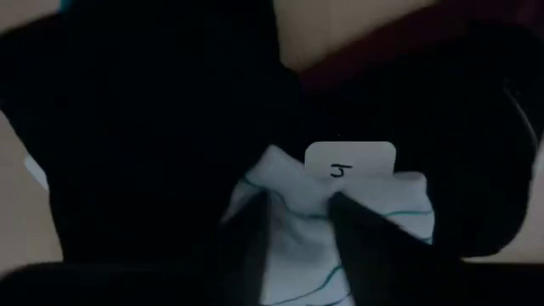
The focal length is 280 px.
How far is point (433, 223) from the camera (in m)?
0.123
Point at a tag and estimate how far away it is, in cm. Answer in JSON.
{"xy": [342, 158], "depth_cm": 11.4}
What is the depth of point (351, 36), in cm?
11.8
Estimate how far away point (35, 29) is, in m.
0.099
